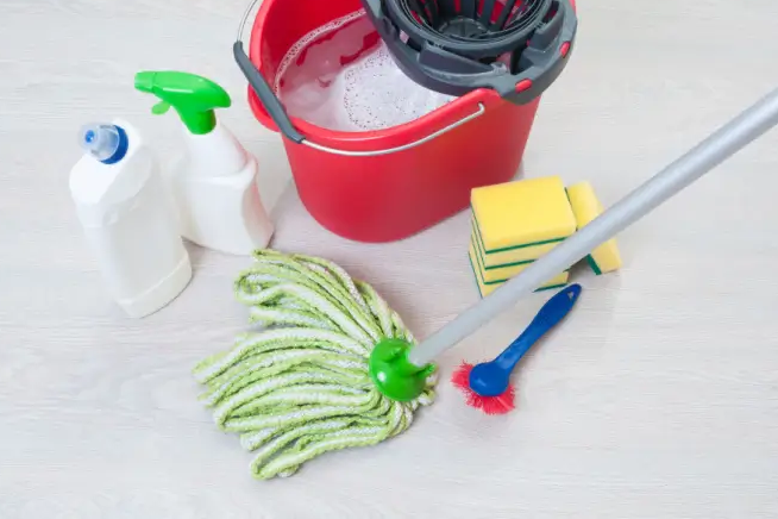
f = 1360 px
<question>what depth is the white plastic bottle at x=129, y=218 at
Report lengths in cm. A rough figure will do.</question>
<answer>158</answer>
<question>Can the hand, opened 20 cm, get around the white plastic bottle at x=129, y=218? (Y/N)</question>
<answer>Y</answer>
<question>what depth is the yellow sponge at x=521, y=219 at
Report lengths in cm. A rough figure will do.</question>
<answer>164</answer>
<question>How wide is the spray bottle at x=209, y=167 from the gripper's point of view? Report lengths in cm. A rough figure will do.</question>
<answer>10</answer>
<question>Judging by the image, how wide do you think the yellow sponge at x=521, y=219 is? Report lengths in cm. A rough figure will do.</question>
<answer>12</answer>
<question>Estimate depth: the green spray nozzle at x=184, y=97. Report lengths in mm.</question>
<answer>1549</answer>
